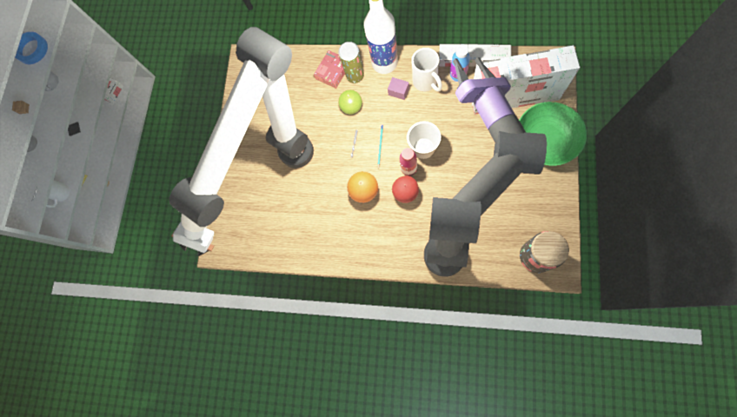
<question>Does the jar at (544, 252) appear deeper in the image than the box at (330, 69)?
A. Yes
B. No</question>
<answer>B</answer>
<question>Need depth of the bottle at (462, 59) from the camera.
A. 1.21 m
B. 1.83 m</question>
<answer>A</answer>
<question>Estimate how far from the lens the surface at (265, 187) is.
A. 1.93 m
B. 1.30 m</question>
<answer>B</answer>
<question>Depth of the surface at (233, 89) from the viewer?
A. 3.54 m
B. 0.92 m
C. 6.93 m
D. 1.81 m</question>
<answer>B</answer>
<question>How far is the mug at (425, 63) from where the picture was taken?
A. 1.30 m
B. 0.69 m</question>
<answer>A</answer>
